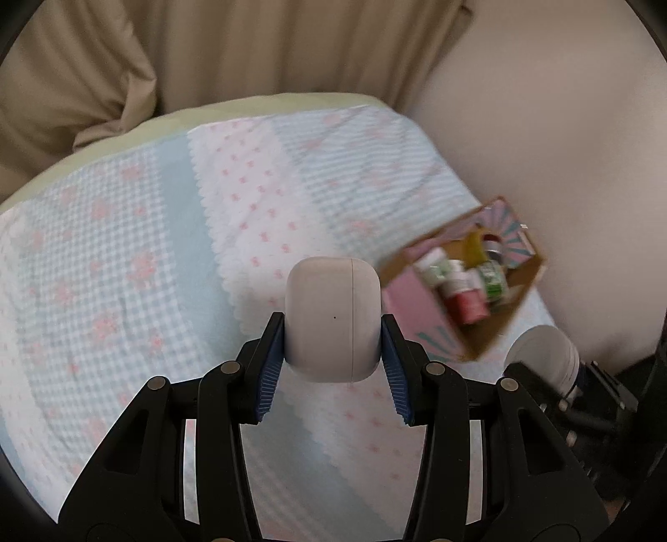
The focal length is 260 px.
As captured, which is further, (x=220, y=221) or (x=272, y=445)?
(x=220, y=221)

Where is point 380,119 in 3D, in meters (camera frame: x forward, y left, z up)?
(0.611, -0.133, 0.386)

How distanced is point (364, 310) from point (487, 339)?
26.8 centimetres

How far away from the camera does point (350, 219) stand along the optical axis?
1.501 ft

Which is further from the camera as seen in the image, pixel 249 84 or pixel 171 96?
pixel 249 84

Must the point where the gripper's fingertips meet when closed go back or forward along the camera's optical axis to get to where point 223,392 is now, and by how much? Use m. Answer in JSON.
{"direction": "back", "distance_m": 0.067}

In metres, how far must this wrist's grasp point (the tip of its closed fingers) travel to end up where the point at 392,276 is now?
0.239

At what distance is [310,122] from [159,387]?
1.995ft

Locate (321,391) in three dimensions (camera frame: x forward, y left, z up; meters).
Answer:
(0.307, 0.014, -0.171)

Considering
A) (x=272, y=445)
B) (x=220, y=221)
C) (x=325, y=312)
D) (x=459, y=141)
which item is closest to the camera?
(x=325, y=312)

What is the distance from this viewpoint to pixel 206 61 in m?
0.384

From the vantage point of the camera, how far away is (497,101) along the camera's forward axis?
0.525 meters

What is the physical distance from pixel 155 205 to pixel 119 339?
0.240m

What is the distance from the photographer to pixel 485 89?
1.771ft

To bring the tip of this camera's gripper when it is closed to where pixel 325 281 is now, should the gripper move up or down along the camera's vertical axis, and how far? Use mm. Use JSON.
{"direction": "up", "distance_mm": 25}

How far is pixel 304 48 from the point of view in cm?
49.3

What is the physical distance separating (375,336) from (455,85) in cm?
87.6

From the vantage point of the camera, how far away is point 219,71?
43.5cm

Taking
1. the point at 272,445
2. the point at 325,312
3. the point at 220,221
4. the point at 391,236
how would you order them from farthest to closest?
the point at 391,236 > the point at 220,221 > the point at 272,445 > the point at 325,312

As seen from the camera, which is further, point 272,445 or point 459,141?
point 459,141

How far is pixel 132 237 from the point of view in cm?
32.9

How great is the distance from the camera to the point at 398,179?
54.3 centimetres

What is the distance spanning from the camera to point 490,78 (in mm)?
504

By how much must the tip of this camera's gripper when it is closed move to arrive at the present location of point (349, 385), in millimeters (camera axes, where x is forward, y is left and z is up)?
(190, -24, -135)

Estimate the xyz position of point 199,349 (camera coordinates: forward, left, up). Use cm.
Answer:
(28.9, 17.4, -11.5)

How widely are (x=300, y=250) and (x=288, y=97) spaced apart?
472 mm

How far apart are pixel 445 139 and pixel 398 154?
321 millimetres
